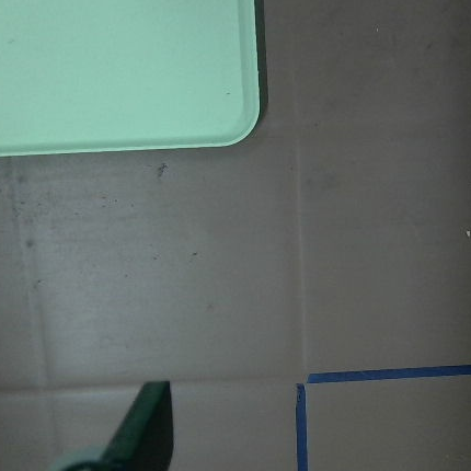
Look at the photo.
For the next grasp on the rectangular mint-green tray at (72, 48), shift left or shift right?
Left.
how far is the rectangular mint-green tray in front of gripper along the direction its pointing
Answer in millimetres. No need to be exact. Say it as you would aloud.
Two hundred eighty-six millimetres.
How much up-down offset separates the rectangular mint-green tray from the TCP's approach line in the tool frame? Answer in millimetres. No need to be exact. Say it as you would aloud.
One hundred sixty-five millimetres up.
